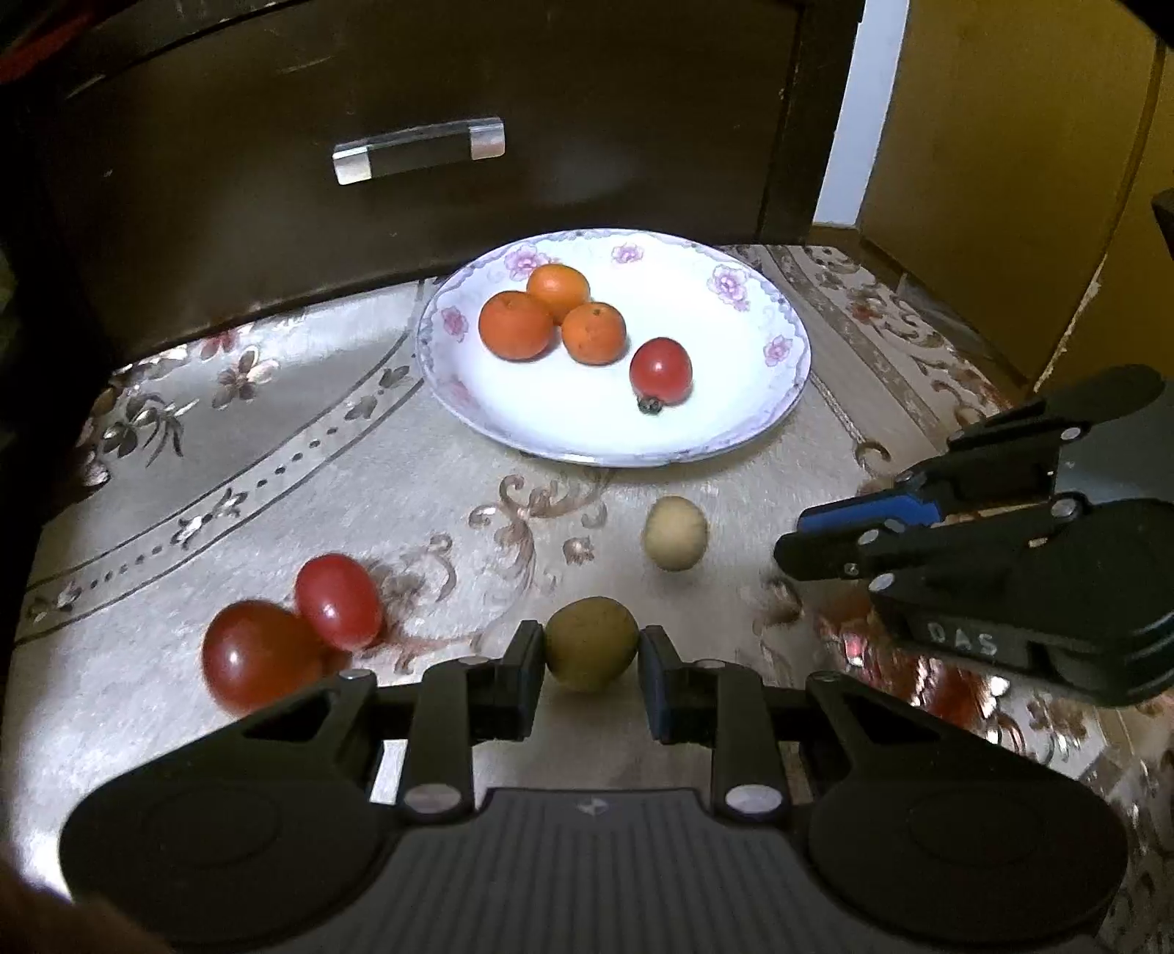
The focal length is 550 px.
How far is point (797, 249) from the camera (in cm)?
34.1
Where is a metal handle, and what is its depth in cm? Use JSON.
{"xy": [418, 150], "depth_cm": 22.2}
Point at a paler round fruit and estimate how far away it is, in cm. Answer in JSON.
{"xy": [675, 543], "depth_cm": 17.2}
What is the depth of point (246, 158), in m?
0.199
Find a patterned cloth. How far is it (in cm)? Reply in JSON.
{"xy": [293, 454], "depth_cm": 22.4}
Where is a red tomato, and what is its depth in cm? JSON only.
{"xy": [661, 368], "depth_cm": 22.2}
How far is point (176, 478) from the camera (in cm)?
21.2
